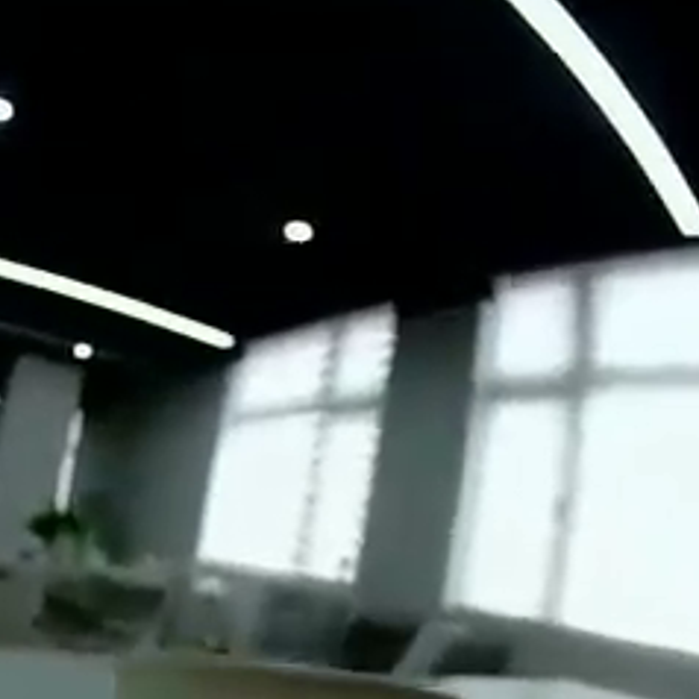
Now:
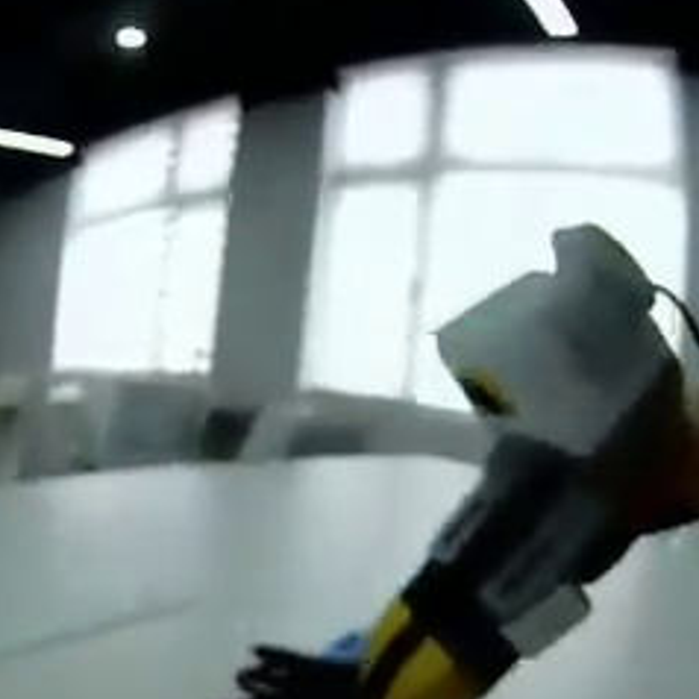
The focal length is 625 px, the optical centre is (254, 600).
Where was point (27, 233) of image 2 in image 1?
[182, 422]
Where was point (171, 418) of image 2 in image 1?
[314, 623]
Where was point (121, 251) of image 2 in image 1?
[274, 450]
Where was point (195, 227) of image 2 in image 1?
[347, 434]
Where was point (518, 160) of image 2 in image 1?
[660, 370]
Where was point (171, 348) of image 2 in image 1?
[317, 553]
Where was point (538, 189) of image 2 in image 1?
[680, 400]
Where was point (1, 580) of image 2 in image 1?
out of view
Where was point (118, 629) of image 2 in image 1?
out of view
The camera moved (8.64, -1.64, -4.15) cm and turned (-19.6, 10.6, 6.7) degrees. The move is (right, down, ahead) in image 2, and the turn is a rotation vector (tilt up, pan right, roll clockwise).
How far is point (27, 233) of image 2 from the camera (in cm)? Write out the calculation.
Match in image 1: (182, 422)
Lens distortion: too large to triangulate
Estimated depth: about 415.6 cm
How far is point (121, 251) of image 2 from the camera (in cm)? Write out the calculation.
Match in image 1: (274, 450)
Lens distortion: too large to triangulate
Estimated depth: about 354.3 cm
